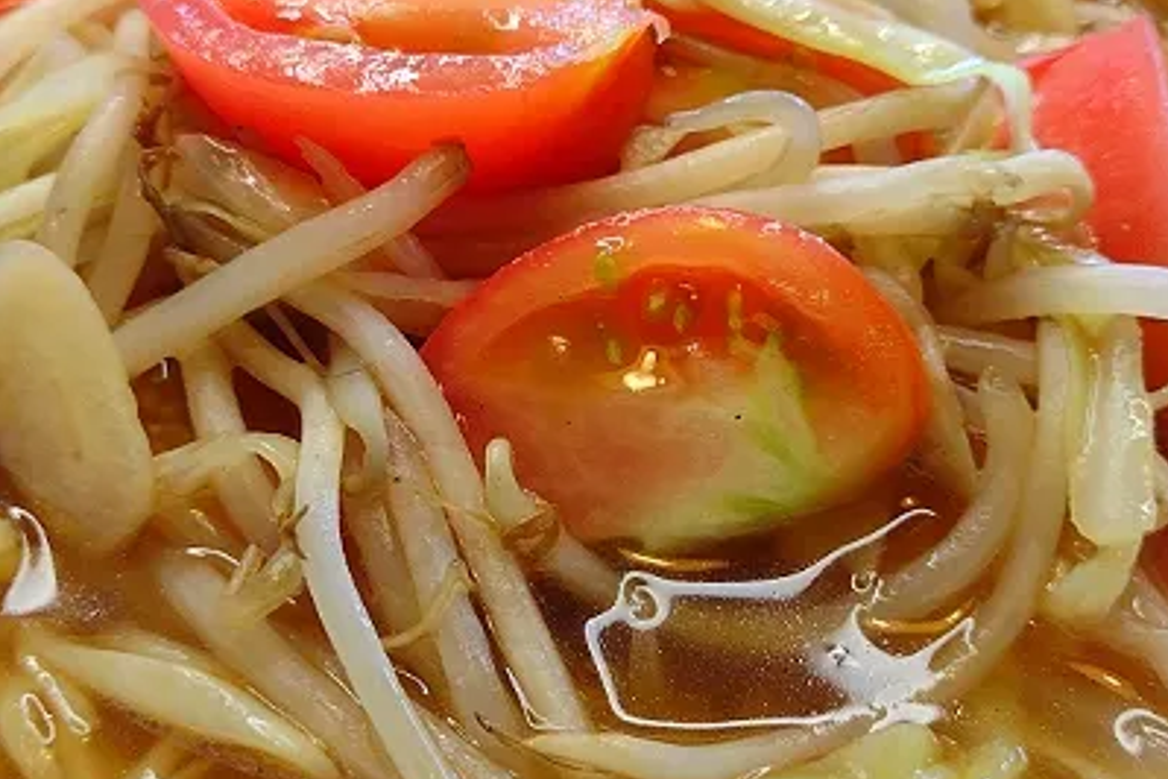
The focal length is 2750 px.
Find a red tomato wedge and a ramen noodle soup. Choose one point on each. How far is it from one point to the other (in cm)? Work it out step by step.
Red tomato wedge: at (405, 54), depth ≈ 28.7 cm
Ramen noodle soup: at (581, 376), depth ≈ 28.0 cm
Offset across the image ≈ 3.8 cm
Depth offset = 28.7 − 28.0 = 0.7 cm
Distance = √(offset across the image² + depth offset²) = √(3.8² + 0.7²) = 3.9 cm
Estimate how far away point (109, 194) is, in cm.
29.6
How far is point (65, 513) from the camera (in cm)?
28.8
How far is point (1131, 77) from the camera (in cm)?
31.5
